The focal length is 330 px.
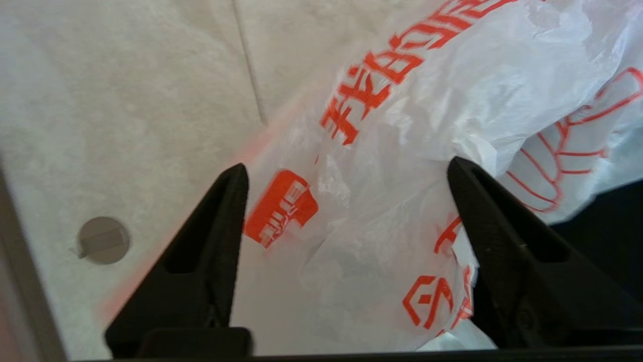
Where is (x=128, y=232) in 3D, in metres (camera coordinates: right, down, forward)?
(-0.238, 0.059, 0.406)

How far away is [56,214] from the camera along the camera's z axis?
38.6 centimetres

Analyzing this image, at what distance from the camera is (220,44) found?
391mm

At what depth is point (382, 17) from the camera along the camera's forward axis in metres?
0.416

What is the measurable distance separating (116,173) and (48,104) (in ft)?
0.335

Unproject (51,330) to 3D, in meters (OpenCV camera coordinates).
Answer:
(-0.328, 0.178, 0.398)

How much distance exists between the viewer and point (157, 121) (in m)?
0.389

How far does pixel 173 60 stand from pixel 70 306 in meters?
0.328

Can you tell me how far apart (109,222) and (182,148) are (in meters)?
0.128

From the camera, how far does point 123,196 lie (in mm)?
396

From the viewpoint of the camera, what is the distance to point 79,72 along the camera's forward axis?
370 millimetres

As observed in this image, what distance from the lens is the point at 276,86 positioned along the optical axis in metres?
0.406

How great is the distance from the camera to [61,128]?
37.3cm

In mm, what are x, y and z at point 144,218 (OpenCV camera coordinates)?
(-218, 43, 406)

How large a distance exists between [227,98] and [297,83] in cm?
8.7

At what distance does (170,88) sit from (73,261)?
243 mm

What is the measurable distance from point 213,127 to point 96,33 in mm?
161

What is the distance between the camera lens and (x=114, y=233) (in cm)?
40.4
